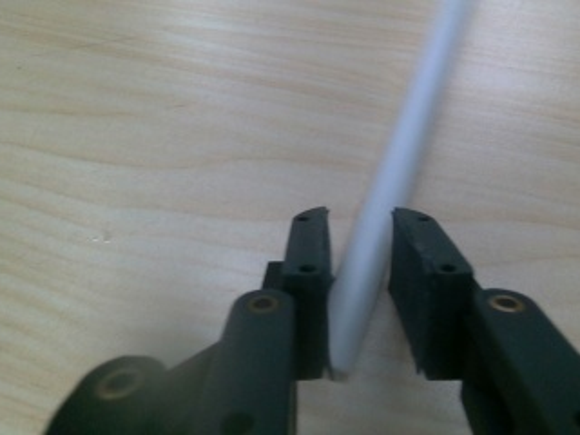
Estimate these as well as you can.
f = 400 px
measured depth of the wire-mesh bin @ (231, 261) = No wire-mesh bin visible.
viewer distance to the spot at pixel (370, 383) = 10 cm.
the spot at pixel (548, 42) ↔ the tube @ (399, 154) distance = 9 cm.
